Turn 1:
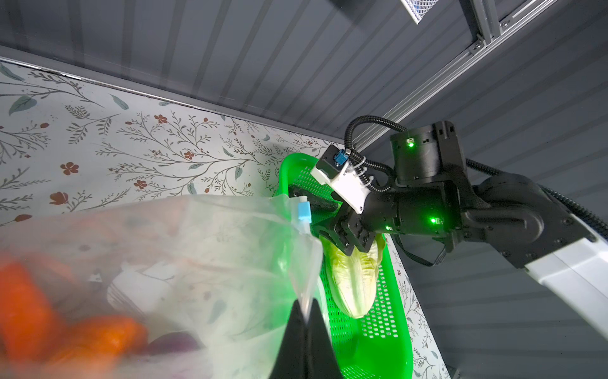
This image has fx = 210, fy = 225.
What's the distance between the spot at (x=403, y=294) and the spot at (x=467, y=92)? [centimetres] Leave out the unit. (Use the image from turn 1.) 56
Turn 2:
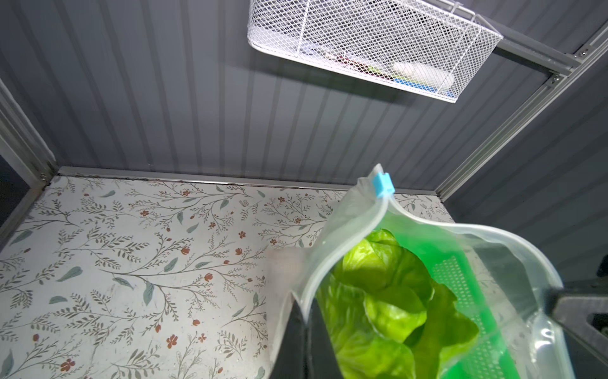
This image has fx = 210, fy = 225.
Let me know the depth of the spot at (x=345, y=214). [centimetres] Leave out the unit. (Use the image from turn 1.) 30
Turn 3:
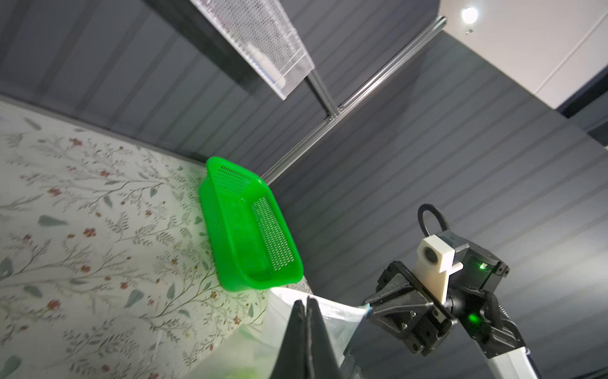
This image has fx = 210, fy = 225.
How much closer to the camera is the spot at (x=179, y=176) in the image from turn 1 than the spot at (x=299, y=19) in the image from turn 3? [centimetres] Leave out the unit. 19
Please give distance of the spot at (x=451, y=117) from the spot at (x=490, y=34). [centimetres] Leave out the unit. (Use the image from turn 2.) 29
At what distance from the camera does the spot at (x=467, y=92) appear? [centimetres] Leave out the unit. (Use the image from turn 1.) 59
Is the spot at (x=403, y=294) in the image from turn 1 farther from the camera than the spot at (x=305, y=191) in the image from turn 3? No.
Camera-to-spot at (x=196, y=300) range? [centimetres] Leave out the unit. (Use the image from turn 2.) 39
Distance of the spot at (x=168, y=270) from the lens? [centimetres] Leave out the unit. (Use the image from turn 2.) 41
